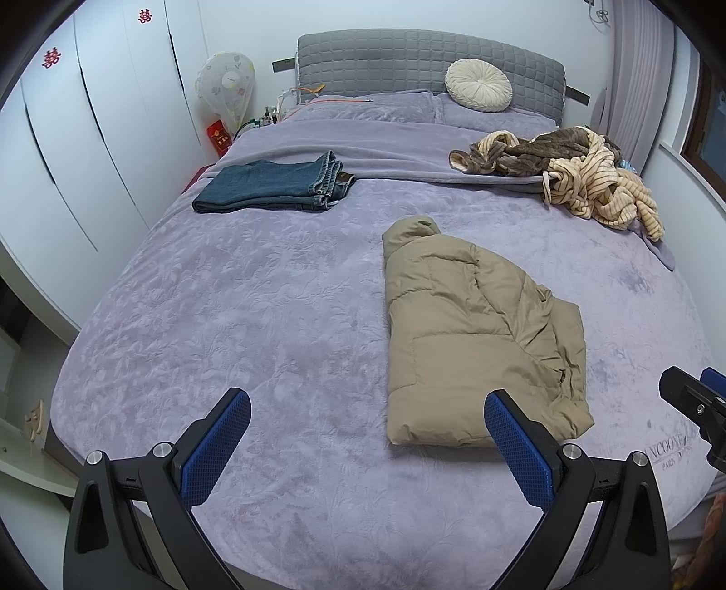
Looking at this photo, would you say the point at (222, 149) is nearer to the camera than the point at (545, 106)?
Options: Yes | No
No

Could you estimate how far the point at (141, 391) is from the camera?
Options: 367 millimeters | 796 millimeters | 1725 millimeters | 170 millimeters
367 millimeters

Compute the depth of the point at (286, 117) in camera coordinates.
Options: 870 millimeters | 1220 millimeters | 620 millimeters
1220 millimeters

